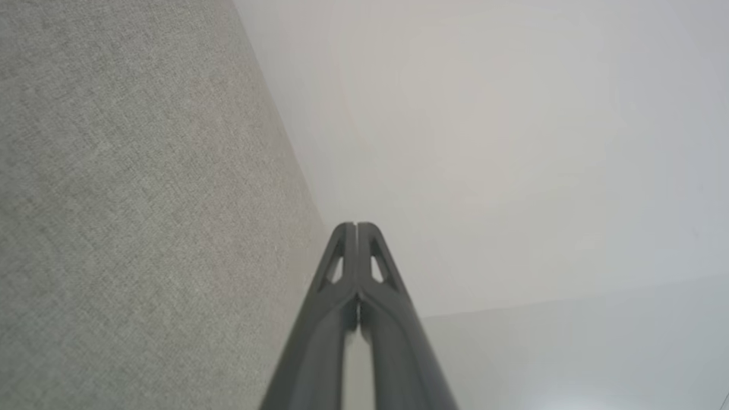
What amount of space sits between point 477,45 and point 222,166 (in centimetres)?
39.9

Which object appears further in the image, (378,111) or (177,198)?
(378,111)

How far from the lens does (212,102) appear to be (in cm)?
26.5

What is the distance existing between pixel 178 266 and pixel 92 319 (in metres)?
0.05

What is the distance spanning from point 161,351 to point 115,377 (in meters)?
0.03

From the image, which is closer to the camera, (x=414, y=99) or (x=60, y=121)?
(x=60, y=121)

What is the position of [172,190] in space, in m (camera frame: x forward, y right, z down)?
(0.209, -0.109, -0.008)

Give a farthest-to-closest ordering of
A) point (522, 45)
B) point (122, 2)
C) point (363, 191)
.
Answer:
point (363, 191)
point (522, 45)
point (122, 2)

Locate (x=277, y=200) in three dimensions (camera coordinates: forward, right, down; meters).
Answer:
(0.343, -0.080, -0.005)

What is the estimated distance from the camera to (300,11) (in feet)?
1.64

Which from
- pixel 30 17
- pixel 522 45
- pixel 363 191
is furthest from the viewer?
pixel 363 191

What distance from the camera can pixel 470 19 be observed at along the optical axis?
0.48 meters

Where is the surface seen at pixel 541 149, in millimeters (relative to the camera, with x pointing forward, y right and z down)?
(564, 273, -87)

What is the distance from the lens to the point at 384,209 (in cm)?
68.4

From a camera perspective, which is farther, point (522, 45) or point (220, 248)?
point (522, 45)

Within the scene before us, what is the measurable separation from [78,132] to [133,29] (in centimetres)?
7.9

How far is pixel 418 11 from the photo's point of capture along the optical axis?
484 mm

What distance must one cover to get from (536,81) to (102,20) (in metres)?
0.51

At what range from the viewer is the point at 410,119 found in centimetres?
57.7

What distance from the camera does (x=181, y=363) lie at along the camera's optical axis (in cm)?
19.9

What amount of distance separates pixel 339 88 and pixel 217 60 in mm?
298

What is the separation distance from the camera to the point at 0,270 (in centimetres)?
12.5

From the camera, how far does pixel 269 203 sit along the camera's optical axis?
12.92 inches
